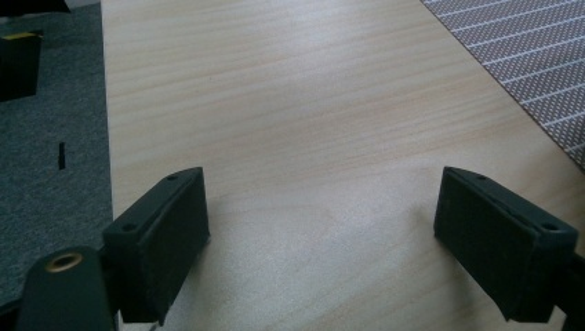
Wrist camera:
Comparing the spot at pixel 24,18 with the spot at pixel 304,192, the nearer to the camera is the spot at pixel 304,192.
The distance from the camera to the spot at pixel 540,131 is 4.8 inches.
In the depth comparison of the spot at pixel 169,42 and the spot at pixel 475,265, the closer one is the spot at pixel 475,265.
Measured from the camera, the spot at pixel 33,84 is 42.3 inches away.
The z-distance from the camera to the spot at pixel 378,146 is 4.7 inches.
